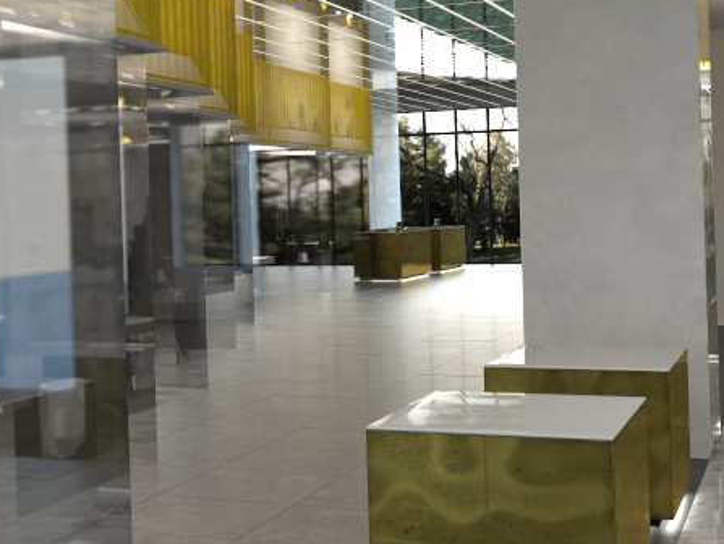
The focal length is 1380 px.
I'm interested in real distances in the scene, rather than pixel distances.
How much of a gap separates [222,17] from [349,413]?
9.01 m

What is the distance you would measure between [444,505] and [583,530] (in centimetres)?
71

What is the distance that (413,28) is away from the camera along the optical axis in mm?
28259

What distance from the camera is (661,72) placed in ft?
42.8

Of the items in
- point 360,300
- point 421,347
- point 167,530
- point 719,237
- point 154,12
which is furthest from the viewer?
point 360,300

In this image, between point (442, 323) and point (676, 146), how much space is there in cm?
1496

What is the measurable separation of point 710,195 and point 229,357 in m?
9.95

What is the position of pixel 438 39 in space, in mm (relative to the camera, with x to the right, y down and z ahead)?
(1593, -5048, 30434)

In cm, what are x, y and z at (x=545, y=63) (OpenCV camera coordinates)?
(168, -196, 1334)

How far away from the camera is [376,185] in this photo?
51.3m

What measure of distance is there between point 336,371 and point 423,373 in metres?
1.24

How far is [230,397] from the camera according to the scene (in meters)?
17.3

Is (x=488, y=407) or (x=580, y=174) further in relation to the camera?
(x=580, y=174)

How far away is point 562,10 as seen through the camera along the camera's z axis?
522 inches

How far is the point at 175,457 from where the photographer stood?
13136mm

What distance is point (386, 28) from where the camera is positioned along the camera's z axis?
92.0 feet

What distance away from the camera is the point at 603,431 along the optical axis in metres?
7.47

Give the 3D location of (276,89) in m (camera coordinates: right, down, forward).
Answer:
(-2.13, -4.48, 33.89)

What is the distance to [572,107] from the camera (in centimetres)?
1329

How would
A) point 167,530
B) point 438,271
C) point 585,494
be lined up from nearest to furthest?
1. point 585,494
2. point 167,530
3. point 438,271

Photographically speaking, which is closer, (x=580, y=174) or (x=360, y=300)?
(x=580, y=174)

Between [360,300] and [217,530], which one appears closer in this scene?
[217,530]

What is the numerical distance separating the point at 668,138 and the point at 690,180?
43 centimetres
